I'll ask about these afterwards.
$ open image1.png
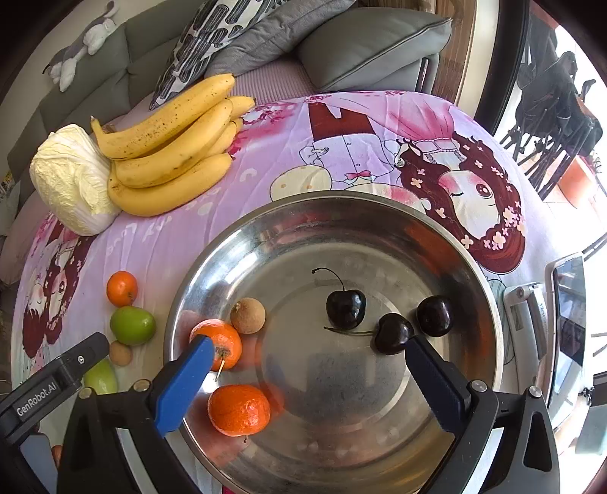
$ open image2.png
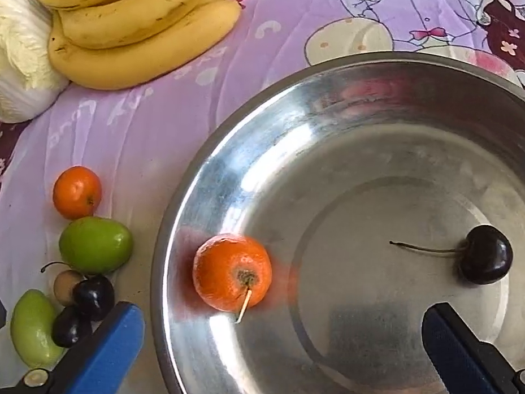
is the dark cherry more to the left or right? left
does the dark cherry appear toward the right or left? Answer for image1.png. right
